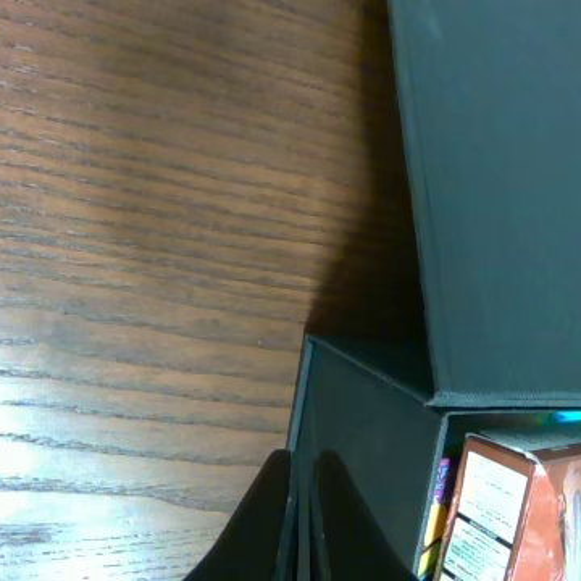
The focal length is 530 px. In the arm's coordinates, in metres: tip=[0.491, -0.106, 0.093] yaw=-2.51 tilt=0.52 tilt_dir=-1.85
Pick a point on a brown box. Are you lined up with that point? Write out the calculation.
Brown box: pixel (549, 476)
Going straight down, the gripper lands at: (180, 347)
Offset right in the image ≈ 0.080 m
Offset up in the image ≈ -0.023 m
Image right, in the arm's axes = (cos(yaw), sin(yaw)) = (cos(-2.51), sin(-2.51)) = (-0.807, -0.590)
Image up, in the arm's axes = (-sin(yaw), cos(yaw)) = (0.590, -0.807)
Move = offset right × image right + offset up × image up = 0.080 × (-0.807, -0.590) + (-0.023) × (0.590, -0.807) = (-0.078, -0.029) m
New position = tip + move = (0.491, -0.106) + (-0.078, -0.029) = (0.413, -0.135) m
Distance to move = √((-0.078)² + (-0.029)²) = 0.083 m
Lined up (within 0.02 m)? 0.083 ≥ 0.02, so no
